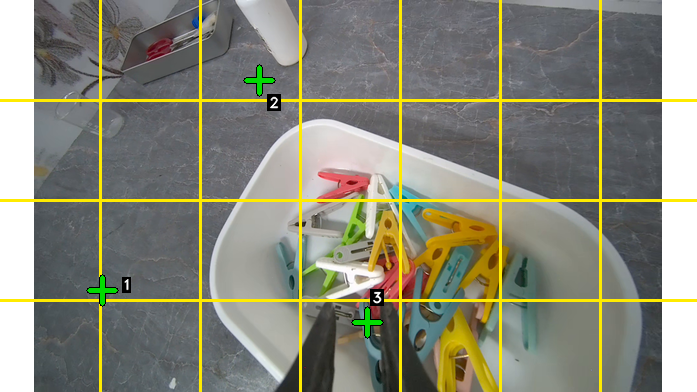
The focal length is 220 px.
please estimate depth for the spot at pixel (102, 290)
roughly 28.6 cm
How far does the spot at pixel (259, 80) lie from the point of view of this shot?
roughly 32.6 cm
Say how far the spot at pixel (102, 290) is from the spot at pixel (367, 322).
roughly 35.6 cm
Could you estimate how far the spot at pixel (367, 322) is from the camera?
roughly 16.5 cm
